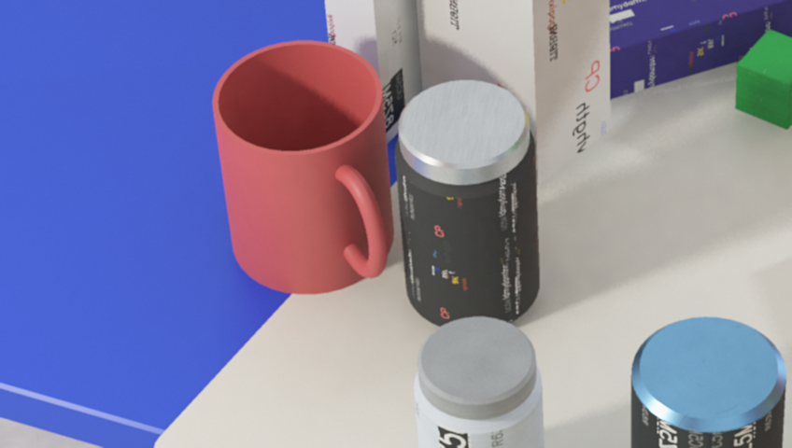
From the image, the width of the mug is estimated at 0.09 m.
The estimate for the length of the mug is 0.14 m.
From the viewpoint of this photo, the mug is 1.50 m away.
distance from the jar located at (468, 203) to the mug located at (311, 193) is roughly 0.10 m
